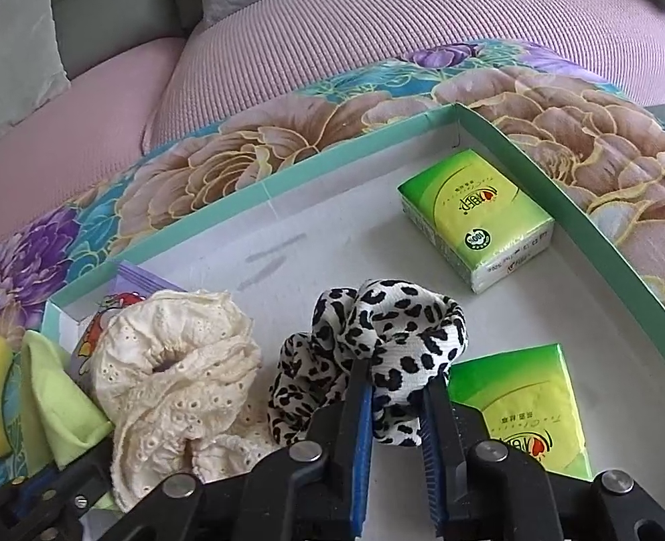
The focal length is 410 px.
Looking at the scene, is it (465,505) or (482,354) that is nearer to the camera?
(465,505)

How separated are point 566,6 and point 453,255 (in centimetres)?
44.7

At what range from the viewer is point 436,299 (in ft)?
0.416

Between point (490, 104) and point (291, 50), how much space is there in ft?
0.837

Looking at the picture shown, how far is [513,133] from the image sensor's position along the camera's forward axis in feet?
0.743

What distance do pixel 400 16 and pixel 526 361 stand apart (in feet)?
1.364

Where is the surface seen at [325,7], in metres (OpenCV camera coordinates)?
(-0.019, -0.340, 0.459)

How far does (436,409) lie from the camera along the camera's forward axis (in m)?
0.093

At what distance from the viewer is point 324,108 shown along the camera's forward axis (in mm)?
305

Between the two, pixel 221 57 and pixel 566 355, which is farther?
pixel 221 57

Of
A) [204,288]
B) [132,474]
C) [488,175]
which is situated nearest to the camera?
[132,474]

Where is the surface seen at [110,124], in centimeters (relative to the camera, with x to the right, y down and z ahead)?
(-30.2, -18.9, 46.8)

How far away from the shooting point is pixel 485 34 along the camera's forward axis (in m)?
0.362

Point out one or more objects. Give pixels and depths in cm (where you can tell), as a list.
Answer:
- green tissue pack (522, 408): 12.0 cm
- lace scrunchie (174, 368)
- tray floor (315, 254): 21.4 cm
- leopard-print scrunchie (382, 328): 12.4 cm

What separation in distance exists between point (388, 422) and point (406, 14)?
443 millimetres

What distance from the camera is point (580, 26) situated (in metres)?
0.368

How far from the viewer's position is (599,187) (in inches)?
7.10

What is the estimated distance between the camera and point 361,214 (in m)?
0.221
